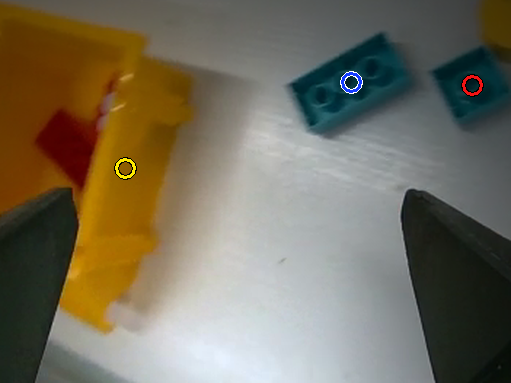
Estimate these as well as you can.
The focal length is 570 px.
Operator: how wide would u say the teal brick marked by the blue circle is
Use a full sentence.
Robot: The teal brick marked by the blue circle has a width of 1.4 inches.
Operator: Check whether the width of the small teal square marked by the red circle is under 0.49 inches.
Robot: No.
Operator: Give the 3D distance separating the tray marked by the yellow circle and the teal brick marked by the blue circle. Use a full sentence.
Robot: The distance separating the tray marked by the yellow circle and the teal brick marked by the blue circle is roughly 5.5 inches.
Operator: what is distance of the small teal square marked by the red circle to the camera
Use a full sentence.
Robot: In this image, the depth of the small teal square marked by the red circle is roughly 11.9 inches.
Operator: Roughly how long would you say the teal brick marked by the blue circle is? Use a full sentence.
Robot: End to end, the teal brick marked by the blue circle spans about 2.6 inches.
